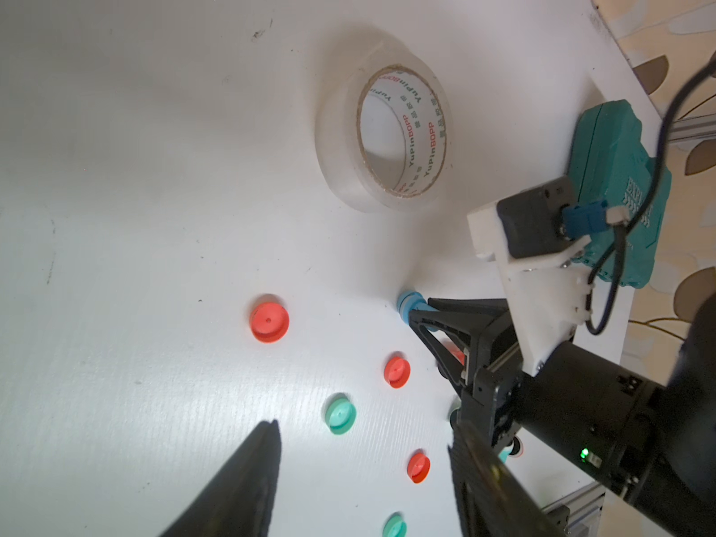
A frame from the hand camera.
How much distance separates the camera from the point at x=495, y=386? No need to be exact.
approx. 17 cm
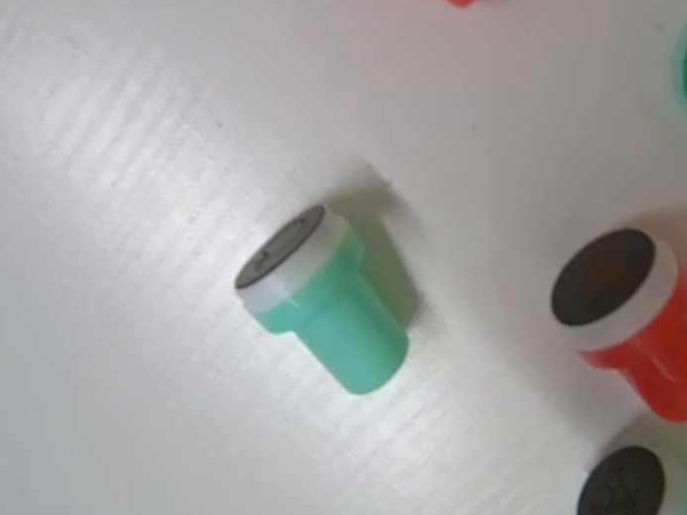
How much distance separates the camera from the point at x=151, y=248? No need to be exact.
approx. 16 cm
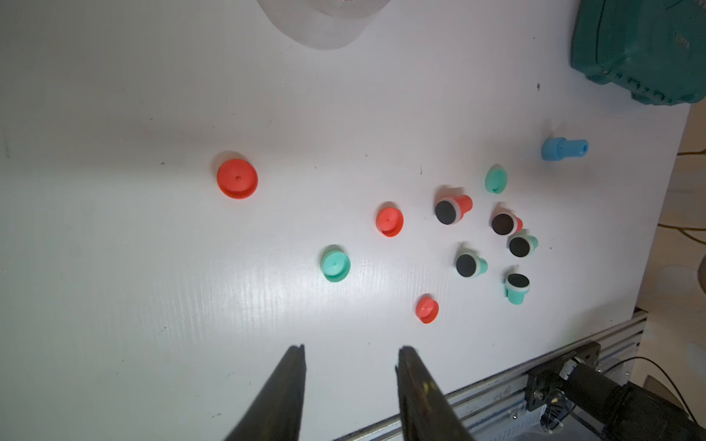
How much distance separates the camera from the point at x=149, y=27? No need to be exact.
approx. 15 cm
